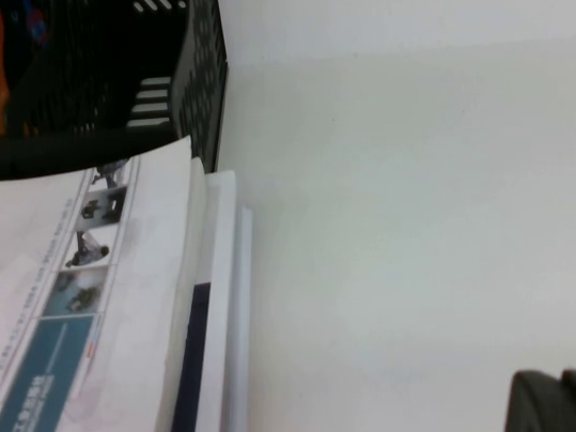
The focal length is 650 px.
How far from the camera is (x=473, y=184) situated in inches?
16.07

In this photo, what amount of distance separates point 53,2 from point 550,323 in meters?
0.354

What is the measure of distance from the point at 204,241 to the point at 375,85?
0.270m

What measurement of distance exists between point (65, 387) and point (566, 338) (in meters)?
0.226

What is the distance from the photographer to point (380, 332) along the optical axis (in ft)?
1.040

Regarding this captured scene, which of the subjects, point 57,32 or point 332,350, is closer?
point 332,350

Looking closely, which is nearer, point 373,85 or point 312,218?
point 312,218

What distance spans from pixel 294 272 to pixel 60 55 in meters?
0.207

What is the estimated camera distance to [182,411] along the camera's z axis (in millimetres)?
235

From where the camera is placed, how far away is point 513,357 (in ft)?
0.989

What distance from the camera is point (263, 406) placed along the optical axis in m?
0.285

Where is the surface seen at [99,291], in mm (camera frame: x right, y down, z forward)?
(-79, 32, 275)

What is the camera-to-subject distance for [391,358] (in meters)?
0.304

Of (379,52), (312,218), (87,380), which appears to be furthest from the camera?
(379,52)

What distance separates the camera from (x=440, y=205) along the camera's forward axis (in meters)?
0.394

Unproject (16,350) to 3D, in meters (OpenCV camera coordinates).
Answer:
(-0.105, 0.052, 0.252)

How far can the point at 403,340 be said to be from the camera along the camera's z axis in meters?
0.312

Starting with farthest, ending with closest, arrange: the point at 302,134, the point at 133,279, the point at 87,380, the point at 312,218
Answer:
the point at 302,134
the point at 312,218
the point at 133,279
the point at 87,380

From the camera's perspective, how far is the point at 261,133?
478mm

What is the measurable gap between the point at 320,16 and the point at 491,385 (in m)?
0.374

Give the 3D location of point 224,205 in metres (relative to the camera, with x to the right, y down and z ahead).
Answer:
(-0.031, -0.005, 0.316)

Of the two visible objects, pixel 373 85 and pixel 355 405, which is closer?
pixel 355 405

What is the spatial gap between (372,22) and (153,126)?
0.296 m
